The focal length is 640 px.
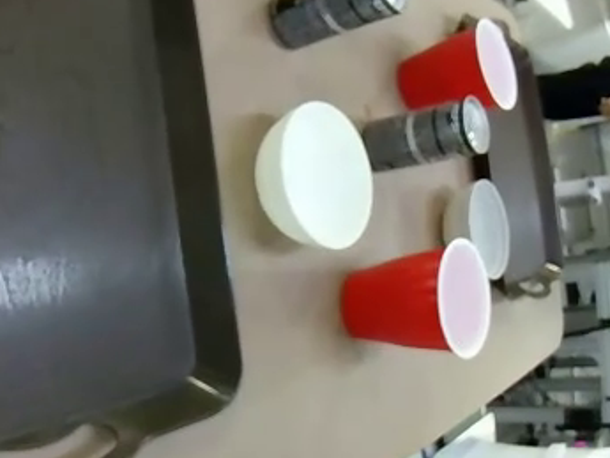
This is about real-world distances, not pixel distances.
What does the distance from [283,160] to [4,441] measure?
319 millimetres

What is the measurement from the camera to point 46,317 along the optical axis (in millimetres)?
364

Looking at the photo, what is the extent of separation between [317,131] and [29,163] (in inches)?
11.02

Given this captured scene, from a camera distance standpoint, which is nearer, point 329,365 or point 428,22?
point 329,365

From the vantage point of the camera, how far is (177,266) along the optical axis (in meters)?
0.465

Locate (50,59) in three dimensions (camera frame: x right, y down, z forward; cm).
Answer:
(-16.1, -11.1, 37.9)

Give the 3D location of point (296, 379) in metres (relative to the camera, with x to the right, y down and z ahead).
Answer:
(-0.007, 0.143, 0.600)

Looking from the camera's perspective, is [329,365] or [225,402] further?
[329,365]

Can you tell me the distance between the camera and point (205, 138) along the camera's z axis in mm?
467

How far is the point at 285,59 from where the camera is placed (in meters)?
0.626

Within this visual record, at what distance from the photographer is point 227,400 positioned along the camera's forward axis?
0.455 meters

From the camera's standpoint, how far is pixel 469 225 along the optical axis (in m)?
0.818

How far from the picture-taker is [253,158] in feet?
1.841

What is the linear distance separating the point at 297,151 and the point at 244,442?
0.256m

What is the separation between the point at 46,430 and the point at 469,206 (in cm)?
61.9

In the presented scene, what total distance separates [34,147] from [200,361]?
202mm

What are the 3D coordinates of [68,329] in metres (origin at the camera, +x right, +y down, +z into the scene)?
(-0.147, 0.062, 0.378)

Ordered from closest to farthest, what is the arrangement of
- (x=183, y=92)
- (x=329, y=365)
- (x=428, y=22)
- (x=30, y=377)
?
1. (x=30, y=377)
2. (x=183, y=92)
3. (x=329, y=365)
4. (x=428, y=22)

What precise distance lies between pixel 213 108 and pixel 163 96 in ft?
0.211

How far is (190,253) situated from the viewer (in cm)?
46.9

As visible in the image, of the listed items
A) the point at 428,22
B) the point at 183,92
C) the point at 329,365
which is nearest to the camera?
the point at 183,92

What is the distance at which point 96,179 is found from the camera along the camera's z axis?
40.7 cm
